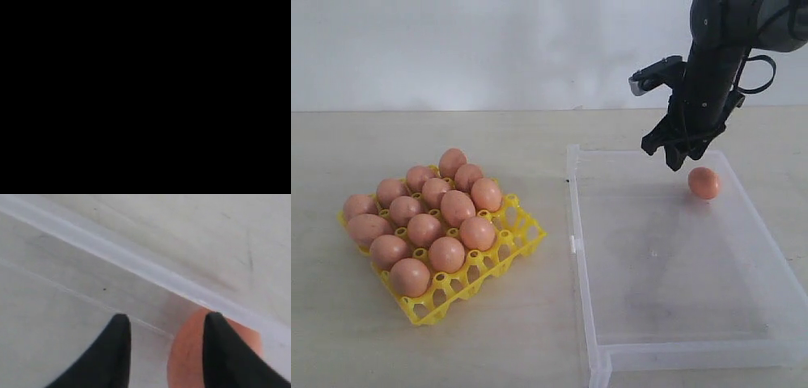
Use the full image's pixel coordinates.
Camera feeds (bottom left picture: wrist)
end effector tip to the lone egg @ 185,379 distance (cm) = 5.0
